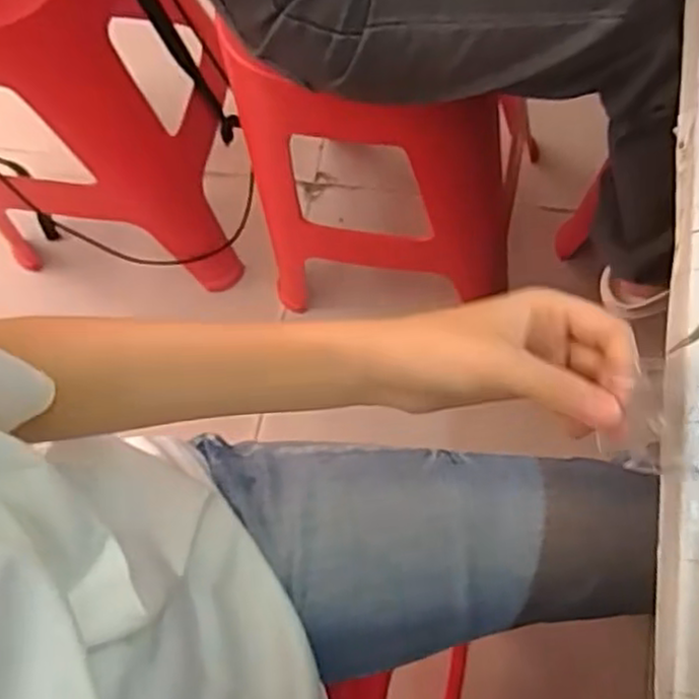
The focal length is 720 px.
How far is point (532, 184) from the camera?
1.22 meters

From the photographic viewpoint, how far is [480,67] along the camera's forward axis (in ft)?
1.99

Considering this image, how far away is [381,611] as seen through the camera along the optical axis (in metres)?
0.48

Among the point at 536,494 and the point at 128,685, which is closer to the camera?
the point at 128,685

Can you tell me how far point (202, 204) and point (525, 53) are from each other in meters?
0.68

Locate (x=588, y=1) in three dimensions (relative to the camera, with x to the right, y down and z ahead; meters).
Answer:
(0.184, -0.264, 0.539)

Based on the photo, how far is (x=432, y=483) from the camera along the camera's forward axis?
0.50 metres

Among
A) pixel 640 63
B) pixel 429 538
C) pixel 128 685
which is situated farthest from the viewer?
pixel 640 63

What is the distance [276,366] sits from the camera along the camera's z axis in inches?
13.24

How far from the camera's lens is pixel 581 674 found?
3.011 feet

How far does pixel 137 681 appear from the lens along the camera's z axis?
14.03 inches

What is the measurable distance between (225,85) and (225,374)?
2.776ft

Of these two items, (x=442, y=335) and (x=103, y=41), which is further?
(x=103, y=41)

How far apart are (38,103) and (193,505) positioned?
0.66 meters

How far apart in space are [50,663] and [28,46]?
0.77 metres

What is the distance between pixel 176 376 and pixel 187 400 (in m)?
0.02

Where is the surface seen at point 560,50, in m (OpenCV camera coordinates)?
(0.171, -0.239, 0.569)

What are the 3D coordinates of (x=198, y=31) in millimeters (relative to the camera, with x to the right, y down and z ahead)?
(-185, -411, 1021)

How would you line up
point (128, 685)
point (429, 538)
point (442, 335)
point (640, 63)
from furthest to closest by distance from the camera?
point (640, 63) > point (429, 538) > point (128, 685) > point (442, 335)

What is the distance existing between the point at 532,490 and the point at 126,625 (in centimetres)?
26.8

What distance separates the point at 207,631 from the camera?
0.42m

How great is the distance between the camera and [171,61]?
101.5 centimetres

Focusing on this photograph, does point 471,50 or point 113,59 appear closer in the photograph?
point 471,50
